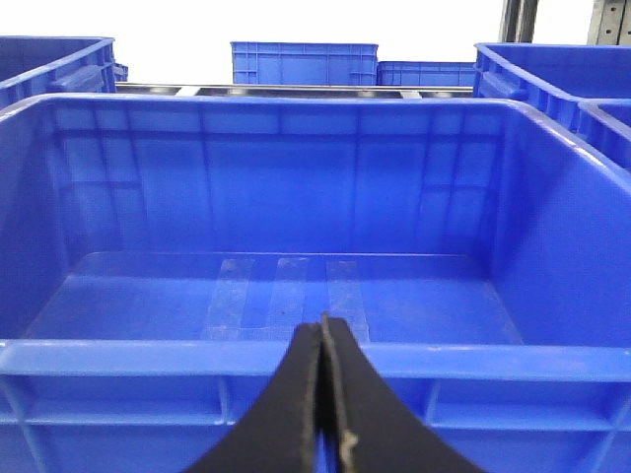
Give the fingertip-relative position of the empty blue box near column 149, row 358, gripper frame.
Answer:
left by 5.4 cm, then down by 2.2 cm, then forward by 3.1 cm
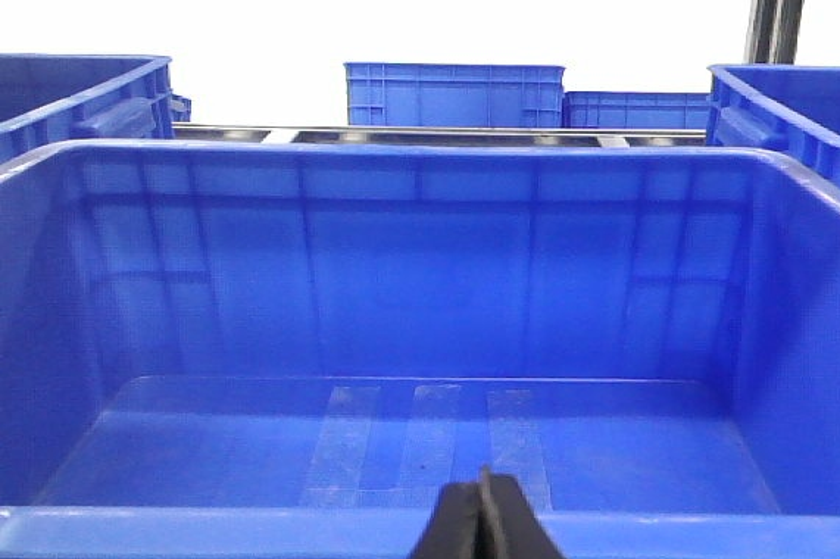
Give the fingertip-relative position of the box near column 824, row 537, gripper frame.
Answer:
right by 7.3 cm, then down by 2.3 cm, then forward by 3.0 cm
